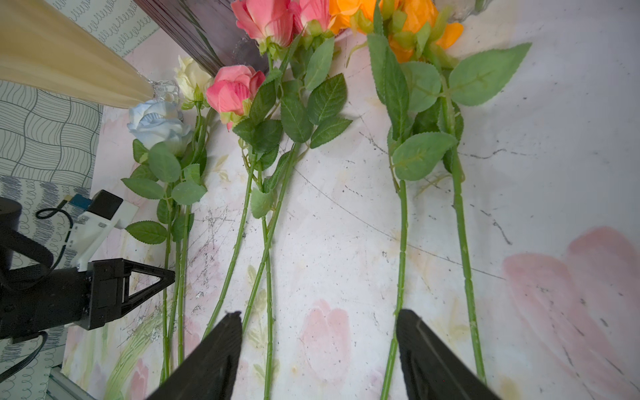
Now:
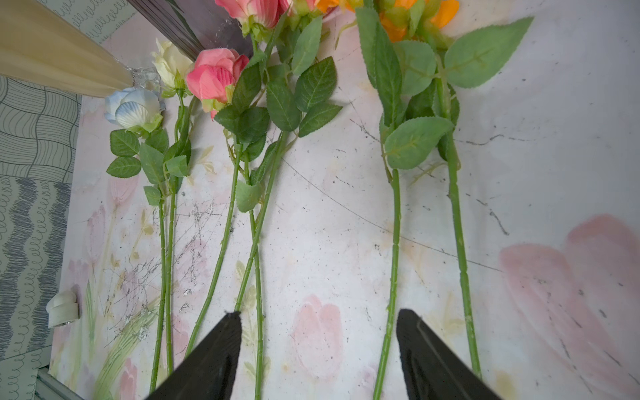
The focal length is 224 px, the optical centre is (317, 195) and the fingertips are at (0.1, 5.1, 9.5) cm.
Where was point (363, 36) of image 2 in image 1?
[373, 59]
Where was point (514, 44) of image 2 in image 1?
[514, 67]
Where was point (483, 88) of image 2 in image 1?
[486, 105]
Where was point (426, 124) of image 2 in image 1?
[432, 139]
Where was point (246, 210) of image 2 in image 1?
[259, 216]
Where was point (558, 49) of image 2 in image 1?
[556, 70]
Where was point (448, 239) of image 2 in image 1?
[453, 247]
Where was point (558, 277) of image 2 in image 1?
[560, 286]
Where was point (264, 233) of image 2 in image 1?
[275, 239]
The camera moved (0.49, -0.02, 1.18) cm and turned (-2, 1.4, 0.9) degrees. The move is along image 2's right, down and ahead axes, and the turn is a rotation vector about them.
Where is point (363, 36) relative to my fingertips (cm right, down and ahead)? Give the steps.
In image 1: (373, 59)
Lens distortion: small
Corrected for the turn = (373, 59) rotated by (2, -1.4, -0.9) degrees = (366, 48)
Shift in y = 48 − 36 = 12 px
Pixels from centre = 48 − 195 = -147 px
Depth = (focal length × move down − pixels from centre × move ahead) / shift = (224 × (-0.02) − (-147) × 1.18) / 12 = (-4.48 − (-173.46)) / 12 = 168.98 / 12 = 14.1 cm
Right of the camera ≈ 2.9 cm
Down from the camera ≈ -9.4 cm
From the fingertips = (right, down, depth) − fingertips = (2.9, -9.4, 14.1) − (0.1, 5.1, 9.5) = (2.8, -14.5, 4.6) cm
Between the fingers? no
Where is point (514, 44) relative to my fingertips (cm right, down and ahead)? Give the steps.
In image 1: (514, 67)
Lens distortion: small
Corrected for the turn = (514, 67) rotated by (2, -1.4, -0.9) degrees = (506, 56)
Shift in y = 56 − 44 = 12 px
Pixels from centre = 56 − 195 = -139 px
Depth = (focal length × move down − pixels from centre × move ahead) / shift = (224 × (-0.02) − (-139) × 1.18) / 12 = (-4.48 − (-164.02)) / 12 = 159.54 / 12 = 13.3 cm
Right of the camera ≈ 11.8 cm
Down from the camera ≈ -8.4 cm
From the fingertips = (right, down, depth) − fingertips = (11.8, -8.4, 13.3) − (0.1, 5.1, 9.5) = (11.7, -13.5, 3.8) cm
Between the fingers? no
